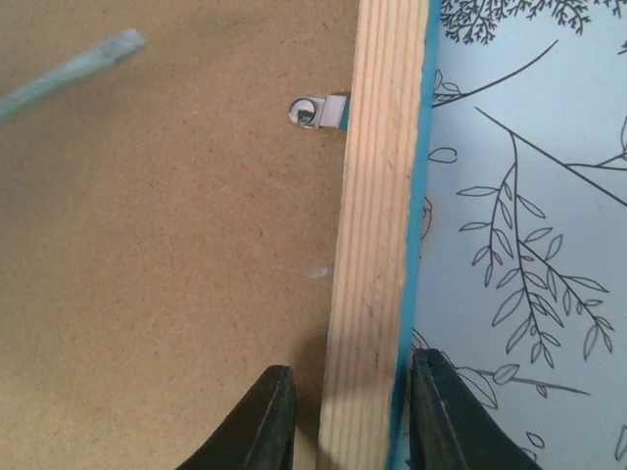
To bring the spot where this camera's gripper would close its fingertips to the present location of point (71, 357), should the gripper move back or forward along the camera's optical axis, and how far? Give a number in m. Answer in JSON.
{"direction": "forward", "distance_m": 0.028}

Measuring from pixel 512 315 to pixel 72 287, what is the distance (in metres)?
0.120

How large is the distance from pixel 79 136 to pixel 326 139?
80 mm

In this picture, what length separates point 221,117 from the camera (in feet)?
0.367

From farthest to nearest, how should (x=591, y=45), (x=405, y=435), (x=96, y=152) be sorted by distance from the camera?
(x=96, y=152) → (x=591, y=45) → (x=405, y=435)

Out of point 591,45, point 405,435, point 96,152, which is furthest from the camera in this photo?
point 96,152

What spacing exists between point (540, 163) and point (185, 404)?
0.343 ft

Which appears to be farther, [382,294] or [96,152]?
[96,152]

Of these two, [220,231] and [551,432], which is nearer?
[551,432]

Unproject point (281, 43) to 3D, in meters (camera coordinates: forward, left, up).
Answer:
(0.108, 0.008, 0.049)

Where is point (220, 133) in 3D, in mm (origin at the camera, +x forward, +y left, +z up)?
(112, 24, 27)

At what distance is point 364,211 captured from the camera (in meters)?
0.086

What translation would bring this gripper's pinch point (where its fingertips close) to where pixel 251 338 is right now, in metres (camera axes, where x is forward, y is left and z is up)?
(0.008, 0.020, 0.009)

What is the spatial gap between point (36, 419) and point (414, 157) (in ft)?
0.430

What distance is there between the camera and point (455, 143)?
3.96 inches

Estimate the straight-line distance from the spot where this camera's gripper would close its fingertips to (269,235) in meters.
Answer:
0.039

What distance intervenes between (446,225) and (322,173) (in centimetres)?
3.2

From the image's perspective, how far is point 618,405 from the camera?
0.084m

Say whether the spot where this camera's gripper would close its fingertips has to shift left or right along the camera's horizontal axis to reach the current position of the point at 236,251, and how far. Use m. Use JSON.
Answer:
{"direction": "left", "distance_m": 0.024}

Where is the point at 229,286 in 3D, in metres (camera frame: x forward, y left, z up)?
(0.107, 0.021, -0.013)

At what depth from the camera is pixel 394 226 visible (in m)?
0.084

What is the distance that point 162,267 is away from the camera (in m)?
0.114

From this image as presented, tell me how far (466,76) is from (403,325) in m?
0.062

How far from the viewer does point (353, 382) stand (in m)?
0.084

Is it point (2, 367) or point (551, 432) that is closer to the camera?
point (551, 432)

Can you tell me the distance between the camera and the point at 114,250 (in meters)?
0.121

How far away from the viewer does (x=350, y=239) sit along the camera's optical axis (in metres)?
0.087
